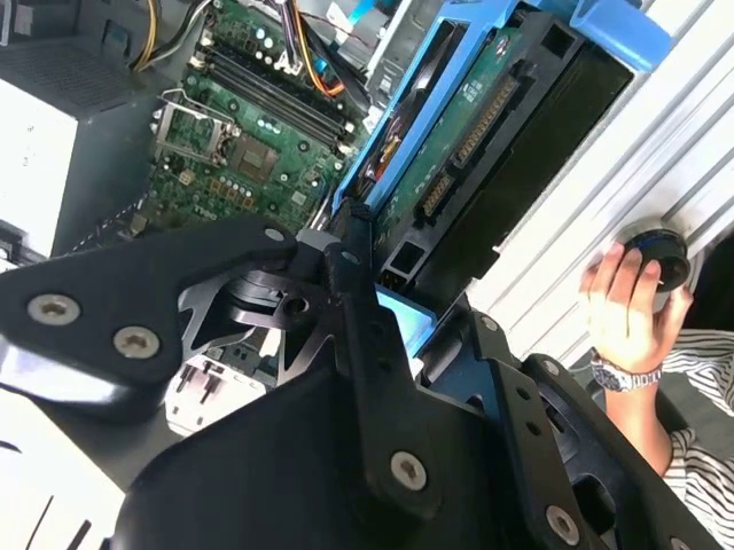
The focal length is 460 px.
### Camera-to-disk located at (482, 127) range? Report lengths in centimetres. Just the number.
11.0

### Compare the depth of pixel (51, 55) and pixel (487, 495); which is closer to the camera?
pixel (487, 495)

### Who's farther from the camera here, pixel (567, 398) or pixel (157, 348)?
pixel (567, 398)

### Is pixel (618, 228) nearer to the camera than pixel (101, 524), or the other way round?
pixel (101, 524)

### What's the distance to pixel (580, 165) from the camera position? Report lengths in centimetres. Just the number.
44.7

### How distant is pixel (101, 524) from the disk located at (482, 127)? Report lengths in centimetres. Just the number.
10.6

